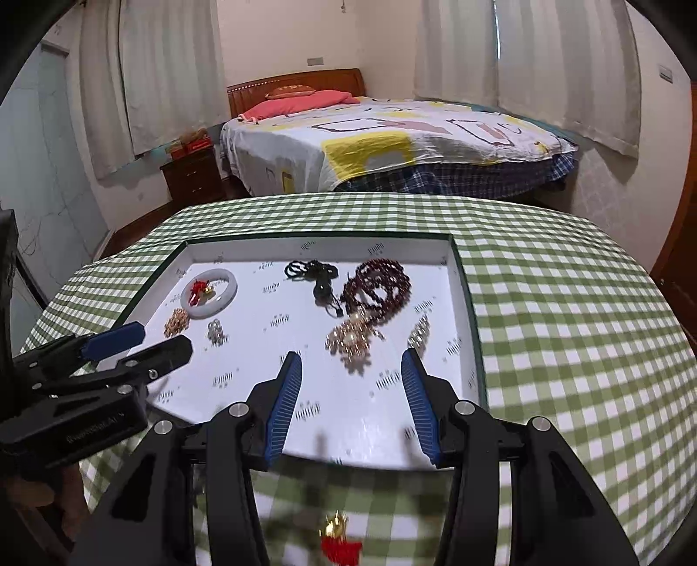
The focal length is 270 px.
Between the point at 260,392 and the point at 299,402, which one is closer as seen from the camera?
the point at 260,392

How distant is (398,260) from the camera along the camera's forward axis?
0.28m

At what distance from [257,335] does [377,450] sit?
0.14 meters

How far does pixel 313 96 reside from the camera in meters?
1.74

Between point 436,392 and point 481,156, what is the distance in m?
0.81

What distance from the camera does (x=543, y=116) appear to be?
953mm

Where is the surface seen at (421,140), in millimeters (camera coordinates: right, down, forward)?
(168, -362, 554)

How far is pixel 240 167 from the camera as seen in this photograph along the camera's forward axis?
1.38m

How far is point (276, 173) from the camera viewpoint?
750 millimetres

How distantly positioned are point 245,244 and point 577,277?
0.41m

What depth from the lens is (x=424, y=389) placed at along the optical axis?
0.09 meters

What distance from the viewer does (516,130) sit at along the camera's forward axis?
2.892 ft

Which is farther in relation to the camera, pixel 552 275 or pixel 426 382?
pixel 552 275

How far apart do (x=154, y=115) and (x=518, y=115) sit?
8.823 ft

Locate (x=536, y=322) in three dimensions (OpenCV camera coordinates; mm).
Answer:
(168, 29, 200)

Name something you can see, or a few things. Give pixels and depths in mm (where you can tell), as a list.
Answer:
- black cord pendant (316, 277)
- crystal clip (419, 333): 203 mm
- silver brooch (214, 331): 220 mm
- white bangle (209, 293)
- red-and-gold charm (340, 540)
- white-lined tray (464, 314): 191 mm

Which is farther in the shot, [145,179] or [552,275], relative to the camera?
[145,179]

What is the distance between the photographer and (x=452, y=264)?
0.785 feet
